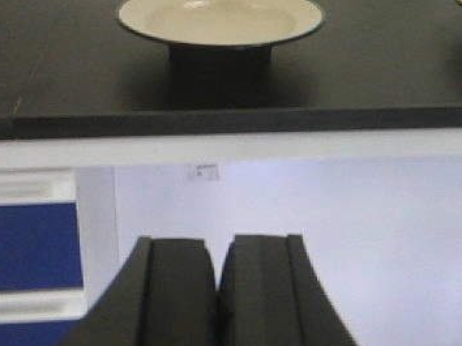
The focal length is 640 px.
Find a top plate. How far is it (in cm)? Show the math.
Pixel: (219, 15)
Endpoints: (119, 11), (321, 20)
Apparent size = √((321 − 119)² + (20 − 11)²) = 202 px
Actual size ≈ 21.9 cm
Distance = focal length × actual size ÷ apparent size = 640 × 21.9 ÷ 202 = 69.4 cm
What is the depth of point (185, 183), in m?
1.06
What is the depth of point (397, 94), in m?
0.63
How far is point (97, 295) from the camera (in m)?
0.74
